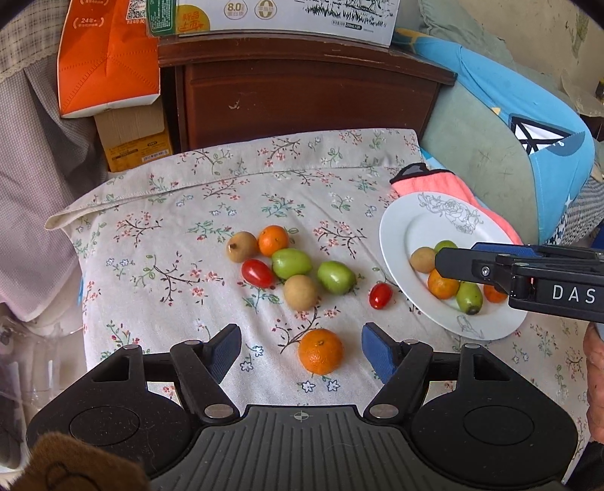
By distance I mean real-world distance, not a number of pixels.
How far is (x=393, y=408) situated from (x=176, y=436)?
0.052 metres

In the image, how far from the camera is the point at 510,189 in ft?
1.217

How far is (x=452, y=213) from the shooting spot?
33.0 cm

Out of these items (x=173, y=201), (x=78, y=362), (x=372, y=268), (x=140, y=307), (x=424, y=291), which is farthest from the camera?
(x=78, y=362)

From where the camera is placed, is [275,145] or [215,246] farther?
[275,145]

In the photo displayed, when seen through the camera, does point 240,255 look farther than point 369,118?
No

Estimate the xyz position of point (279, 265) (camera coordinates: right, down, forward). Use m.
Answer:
(-0.020, 0.004, 0.239)

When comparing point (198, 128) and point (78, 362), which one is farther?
point (78, 362)

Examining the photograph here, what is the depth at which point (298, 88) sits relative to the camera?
1.109ft

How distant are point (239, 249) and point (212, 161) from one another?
0.155 metres

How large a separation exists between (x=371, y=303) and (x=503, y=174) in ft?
1.195

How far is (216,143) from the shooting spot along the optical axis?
359 millimetres

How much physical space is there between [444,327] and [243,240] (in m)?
0.196

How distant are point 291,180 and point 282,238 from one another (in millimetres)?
134

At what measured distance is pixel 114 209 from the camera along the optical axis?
0.282 meters

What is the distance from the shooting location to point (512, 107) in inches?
12.27

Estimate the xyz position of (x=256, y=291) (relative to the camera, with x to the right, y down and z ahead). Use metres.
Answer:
(-0.040, 0.026, 0.241)

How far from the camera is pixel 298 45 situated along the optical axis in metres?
0.274

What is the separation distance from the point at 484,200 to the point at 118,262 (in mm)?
559

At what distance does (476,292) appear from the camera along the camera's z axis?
232 millimetres

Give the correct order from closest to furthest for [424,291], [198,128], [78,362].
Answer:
[424,291] < [198,128] < [78,362]

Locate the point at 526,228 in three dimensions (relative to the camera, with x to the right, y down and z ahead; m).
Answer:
(0.372, -0.054, 0.358)

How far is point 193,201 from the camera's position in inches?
12.15
